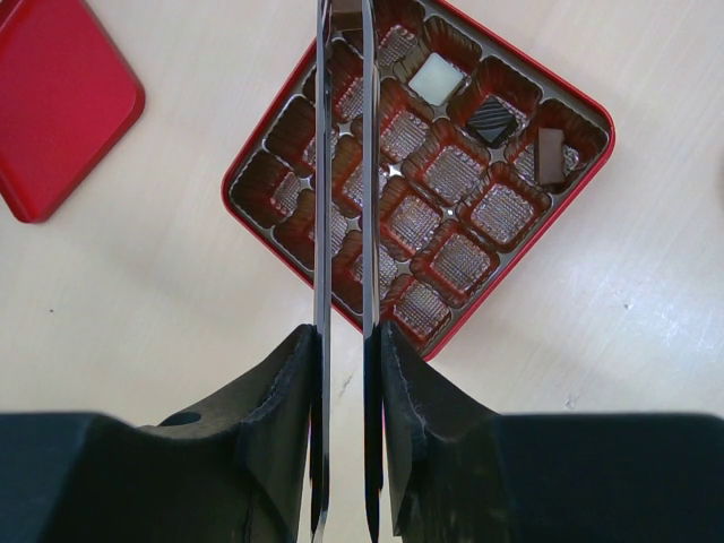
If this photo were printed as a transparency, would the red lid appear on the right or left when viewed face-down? right
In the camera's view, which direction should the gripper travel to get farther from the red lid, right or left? right
